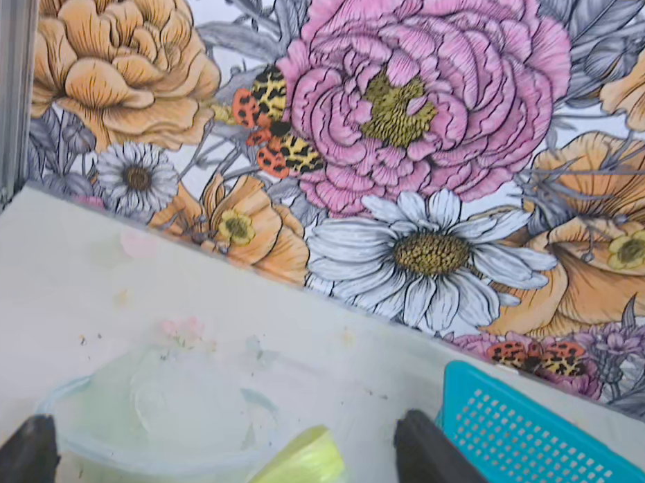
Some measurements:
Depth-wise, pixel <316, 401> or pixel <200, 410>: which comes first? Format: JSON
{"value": "pixel <200, 410>"}
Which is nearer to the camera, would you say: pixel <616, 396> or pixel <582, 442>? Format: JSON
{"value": "pixel <582, 442>"}
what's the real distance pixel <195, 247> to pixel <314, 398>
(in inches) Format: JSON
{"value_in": 11.0}
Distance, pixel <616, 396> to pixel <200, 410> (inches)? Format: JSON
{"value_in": 28.4}
